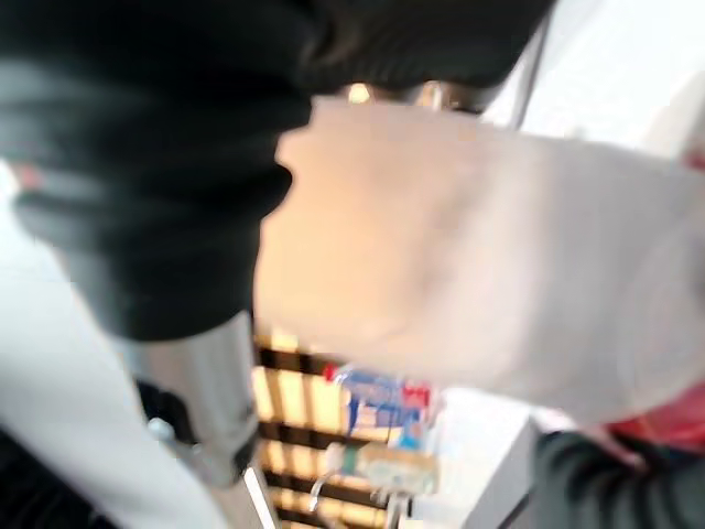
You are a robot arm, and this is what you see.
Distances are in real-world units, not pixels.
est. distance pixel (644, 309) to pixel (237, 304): 10.2 centimetres
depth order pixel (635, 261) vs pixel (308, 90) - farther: pixel (635, 261)
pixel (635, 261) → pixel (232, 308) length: 9.8 centimetres
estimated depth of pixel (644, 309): 9.0 centimetres
